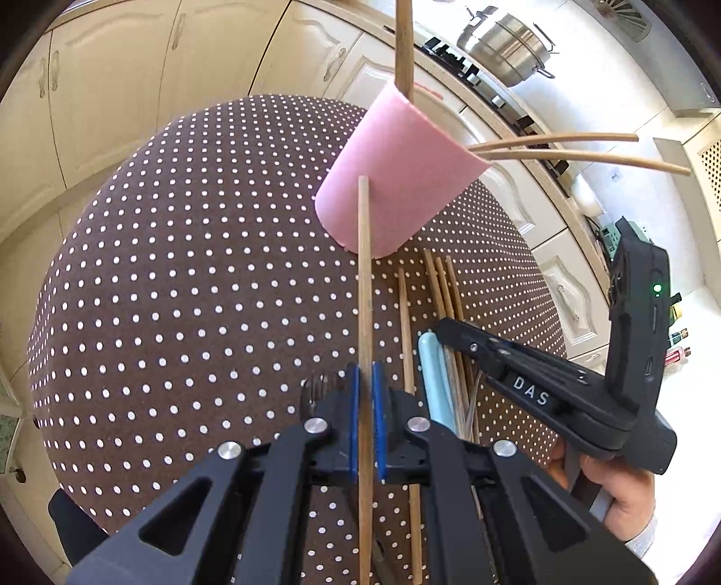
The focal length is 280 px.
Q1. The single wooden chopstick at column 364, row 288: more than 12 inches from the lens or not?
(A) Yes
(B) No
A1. B

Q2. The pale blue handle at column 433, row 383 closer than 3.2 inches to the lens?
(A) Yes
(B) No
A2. B

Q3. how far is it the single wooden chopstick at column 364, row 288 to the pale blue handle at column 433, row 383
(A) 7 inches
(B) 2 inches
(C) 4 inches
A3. C

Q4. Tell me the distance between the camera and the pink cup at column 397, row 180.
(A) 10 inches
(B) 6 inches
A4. B

